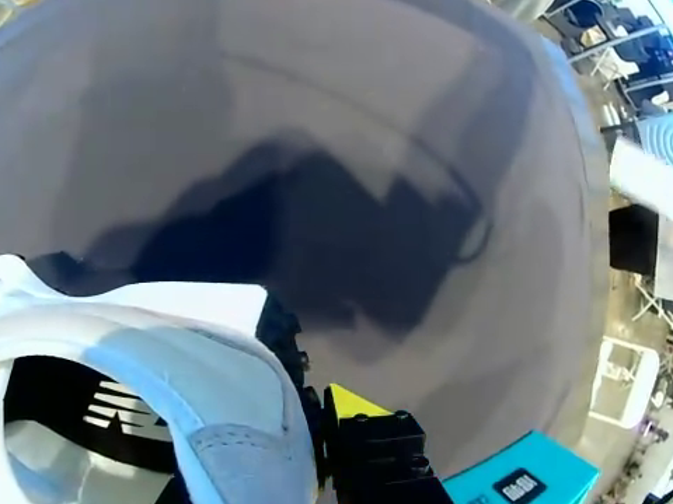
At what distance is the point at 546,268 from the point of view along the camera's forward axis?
293 mm

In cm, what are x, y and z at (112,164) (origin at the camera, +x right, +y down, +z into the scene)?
(-16.2, -6.9, 16.6)

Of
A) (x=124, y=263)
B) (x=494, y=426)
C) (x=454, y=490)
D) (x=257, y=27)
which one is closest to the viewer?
(x=124, y=263)

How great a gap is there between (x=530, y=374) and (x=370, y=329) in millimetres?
247

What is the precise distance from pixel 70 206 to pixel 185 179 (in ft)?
0.33

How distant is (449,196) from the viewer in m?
0.25

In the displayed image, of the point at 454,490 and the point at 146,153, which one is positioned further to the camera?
the point at 454,490

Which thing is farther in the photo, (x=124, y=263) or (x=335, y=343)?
(x=335, y=343)

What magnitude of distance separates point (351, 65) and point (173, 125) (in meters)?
0.15

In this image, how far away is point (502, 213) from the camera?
0.878ft

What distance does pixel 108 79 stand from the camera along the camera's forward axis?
0.525 ft

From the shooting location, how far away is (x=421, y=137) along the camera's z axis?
0.779 ft

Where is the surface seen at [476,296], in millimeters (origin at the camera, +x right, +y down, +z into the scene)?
(132, 39, 256)

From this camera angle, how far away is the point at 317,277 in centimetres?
21.1

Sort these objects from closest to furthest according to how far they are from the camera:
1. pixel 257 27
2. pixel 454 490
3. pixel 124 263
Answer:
pixel 124 263 → pixel 257 27 → pixel 454 490

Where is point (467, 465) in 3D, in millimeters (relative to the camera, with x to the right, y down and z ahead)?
(169, 252, 266)

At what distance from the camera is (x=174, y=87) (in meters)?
0.18

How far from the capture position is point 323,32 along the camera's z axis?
213 mm

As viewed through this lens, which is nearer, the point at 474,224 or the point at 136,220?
the point at 136,220

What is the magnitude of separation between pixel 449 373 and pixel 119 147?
33.8 cm

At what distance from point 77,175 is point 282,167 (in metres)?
0.16

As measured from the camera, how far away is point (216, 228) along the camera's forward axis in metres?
0.19

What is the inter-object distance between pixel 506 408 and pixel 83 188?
1.569ft
